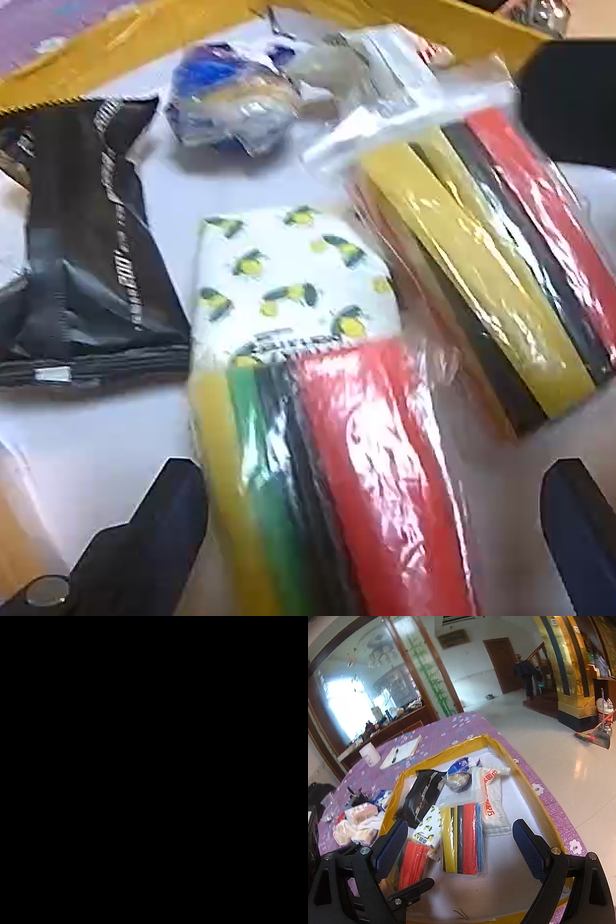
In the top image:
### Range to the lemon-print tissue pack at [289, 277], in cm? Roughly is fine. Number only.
16

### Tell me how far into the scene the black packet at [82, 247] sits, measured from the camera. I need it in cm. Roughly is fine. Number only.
16

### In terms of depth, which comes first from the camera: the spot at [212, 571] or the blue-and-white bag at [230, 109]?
spot at [212, 571]

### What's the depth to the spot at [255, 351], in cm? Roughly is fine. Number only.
14

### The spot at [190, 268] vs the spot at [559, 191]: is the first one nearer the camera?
No

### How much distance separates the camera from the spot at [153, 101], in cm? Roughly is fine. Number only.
23

